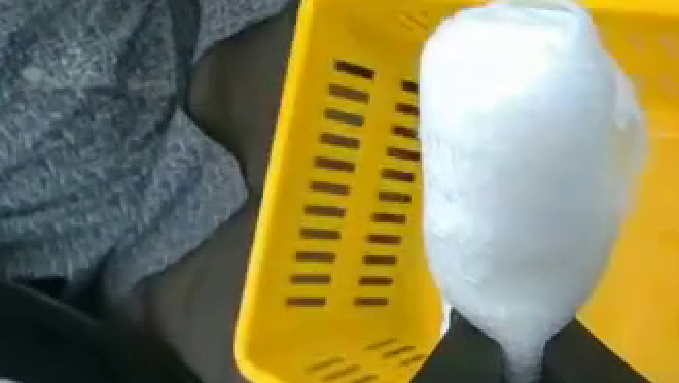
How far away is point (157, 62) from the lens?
0.559 m

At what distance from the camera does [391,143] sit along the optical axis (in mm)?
220

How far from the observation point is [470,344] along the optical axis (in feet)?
0.280

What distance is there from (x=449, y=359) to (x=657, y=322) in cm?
11.4

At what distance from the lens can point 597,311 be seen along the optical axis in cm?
17.8

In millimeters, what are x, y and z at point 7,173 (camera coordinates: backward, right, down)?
(-540, -241, -12)

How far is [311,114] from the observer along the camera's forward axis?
0.206m

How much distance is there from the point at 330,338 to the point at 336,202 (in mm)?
44

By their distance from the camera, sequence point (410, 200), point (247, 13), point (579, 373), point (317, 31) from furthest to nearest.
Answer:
point (247, 13), point (410, 200), point (317, 31), point (579, 373)

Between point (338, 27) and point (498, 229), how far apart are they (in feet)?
0.439

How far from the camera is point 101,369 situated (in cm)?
60.1

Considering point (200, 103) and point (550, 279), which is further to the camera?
point (200, 103)

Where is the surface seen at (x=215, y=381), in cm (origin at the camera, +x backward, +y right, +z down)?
(-56.8, -10.0, 15.8)

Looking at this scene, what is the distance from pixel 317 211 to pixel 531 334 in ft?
0.429

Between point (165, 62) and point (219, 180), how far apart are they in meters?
0.103

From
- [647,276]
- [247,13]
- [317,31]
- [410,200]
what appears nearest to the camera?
[647,276]

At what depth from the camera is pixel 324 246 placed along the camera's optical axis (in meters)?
0.214

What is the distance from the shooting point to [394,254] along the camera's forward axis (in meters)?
0.226

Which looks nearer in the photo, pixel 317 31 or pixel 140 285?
pixel 317 31

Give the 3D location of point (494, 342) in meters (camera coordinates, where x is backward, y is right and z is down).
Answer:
(-0.086, 0.021, 0.020)

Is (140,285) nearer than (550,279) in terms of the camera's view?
No

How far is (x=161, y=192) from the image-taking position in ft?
1.847

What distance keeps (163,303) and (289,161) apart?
1.368ft
